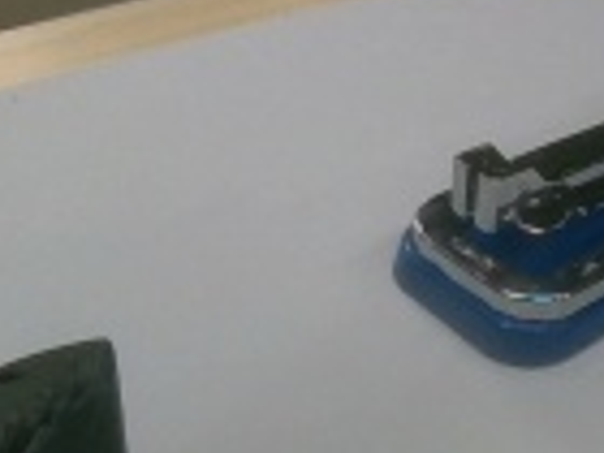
* **depth reading for point (554, 282):** 21.5 cm
* **point (179, 58) / point (53, 144) distance:** 6.6 cm
* **spatial distance point (183, 243) to point (278, 118):** 7.2 cm
* **point (53, 144) depth estimate:** 31.4 cm
* **point (49, 424) depth:** 8.1 cm
* **point (183, 243) z-depth:** 26.6 cm
* **direct distance point (554, 282)–point (49, 424):** 15.6 cm
